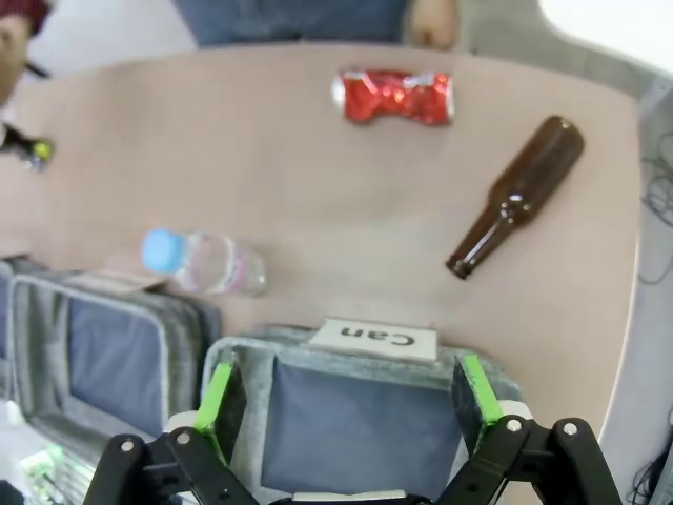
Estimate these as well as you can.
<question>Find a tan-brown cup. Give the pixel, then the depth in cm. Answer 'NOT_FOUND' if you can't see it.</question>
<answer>NOT_FOUND</answer>
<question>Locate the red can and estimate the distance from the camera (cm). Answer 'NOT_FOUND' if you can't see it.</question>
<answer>(x=396, y=95), 36.7 cm</answer>
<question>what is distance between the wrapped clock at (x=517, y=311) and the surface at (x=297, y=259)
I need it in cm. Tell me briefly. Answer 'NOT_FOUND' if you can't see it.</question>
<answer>NOT_FOUND</answer>
